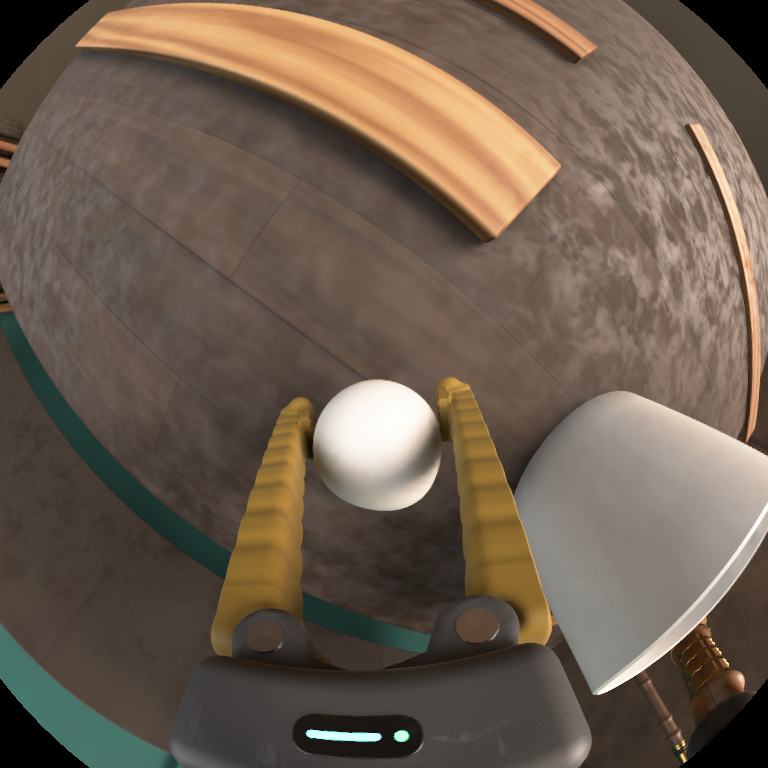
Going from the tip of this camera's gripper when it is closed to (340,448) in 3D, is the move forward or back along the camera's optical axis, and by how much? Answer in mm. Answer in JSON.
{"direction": "back", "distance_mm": 76}

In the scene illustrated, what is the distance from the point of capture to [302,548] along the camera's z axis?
34.8 centimetres

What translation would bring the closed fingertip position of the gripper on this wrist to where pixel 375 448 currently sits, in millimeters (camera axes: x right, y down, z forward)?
(2, 11, -79)

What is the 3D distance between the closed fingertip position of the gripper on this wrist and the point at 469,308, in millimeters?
143

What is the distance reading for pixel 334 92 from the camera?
0.618ft

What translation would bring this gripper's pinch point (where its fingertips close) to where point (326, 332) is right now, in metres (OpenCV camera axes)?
(-0.050, -0.074, 0.048)

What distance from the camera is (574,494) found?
23.2 centimetres

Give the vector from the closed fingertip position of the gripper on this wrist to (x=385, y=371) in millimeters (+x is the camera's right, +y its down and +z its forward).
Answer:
(8, -36, 59)

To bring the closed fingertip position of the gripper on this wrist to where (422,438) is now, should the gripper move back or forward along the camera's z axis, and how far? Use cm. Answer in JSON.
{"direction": "back", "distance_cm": 6.7}

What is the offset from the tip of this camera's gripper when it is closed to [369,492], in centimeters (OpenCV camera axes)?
(-0.2, 3.8, -7.5)

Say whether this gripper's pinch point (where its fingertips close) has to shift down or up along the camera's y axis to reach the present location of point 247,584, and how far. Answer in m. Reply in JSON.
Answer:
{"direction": "down", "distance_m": 0.033}

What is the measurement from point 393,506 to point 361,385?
78 millimetres

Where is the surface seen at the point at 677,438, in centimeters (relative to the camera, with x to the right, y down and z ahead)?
(27.5, 5.1, 17.1)

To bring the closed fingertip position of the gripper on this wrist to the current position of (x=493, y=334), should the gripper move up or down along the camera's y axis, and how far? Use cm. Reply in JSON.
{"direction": "up", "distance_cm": 7.4}

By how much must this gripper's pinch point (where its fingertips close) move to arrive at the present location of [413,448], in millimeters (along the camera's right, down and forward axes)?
(23, 13, -73)

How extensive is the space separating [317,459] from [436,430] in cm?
7.7

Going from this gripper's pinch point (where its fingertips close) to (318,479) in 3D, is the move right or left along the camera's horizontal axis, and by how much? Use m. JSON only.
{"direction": "left", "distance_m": 0.070}

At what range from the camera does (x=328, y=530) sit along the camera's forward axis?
340mm

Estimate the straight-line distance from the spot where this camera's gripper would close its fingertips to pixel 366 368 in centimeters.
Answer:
7.0

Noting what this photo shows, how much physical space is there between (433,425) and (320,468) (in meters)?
0.075
